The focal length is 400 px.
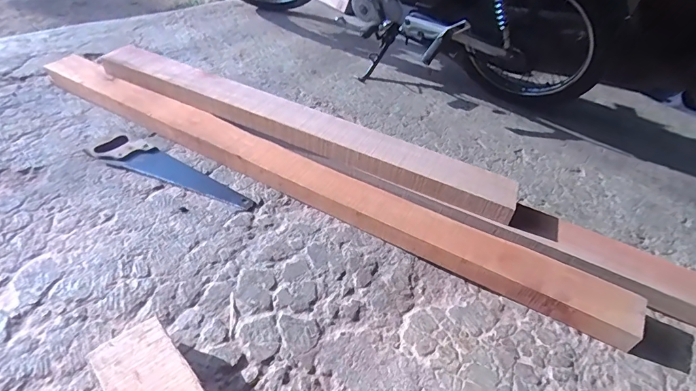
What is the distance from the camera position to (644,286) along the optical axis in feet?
3.051

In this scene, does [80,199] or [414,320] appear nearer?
[414,320]

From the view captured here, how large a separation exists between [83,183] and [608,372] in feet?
4.369

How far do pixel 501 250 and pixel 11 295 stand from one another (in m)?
1.077

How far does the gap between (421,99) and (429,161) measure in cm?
60.0

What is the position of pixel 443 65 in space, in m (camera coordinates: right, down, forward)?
(0.399, -0.547, 1.668)

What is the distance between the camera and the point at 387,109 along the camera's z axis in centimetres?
150.7

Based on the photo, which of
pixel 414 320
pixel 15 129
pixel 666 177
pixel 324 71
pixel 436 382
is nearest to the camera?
pixel 436 382

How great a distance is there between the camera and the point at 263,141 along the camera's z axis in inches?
46.64

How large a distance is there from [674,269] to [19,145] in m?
1.783

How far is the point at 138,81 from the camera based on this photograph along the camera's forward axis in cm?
132.3

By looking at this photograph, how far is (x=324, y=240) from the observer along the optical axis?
1.009 metres

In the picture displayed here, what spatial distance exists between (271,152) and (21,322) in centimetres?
68.1

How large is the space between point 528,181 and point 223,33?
1.491 meters

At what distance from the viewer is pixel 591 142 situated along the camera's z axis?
1480 mm

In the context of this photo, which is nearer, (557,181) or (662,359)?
(662,359)

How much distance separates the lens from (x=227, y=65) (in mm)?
1608

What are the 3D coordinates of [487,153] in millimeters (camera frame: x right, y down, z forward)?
(479, -145, 1366)

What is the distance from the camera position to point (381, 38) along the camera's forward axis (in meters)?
1.582

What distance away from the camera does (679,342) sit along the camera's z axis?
0.887 meters

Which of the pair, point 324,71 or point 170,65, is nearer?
point 170,65

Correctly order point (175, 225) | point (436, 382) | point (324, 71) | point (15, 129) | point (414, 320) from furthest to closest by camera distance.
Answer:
point (324, 71) → point (15, 129) → point (175, 225) → point (414, 320) → point (436, 382)

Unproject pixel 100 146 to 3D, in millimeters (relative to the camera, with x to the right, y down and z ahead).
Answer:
(-712, -142, 1145)
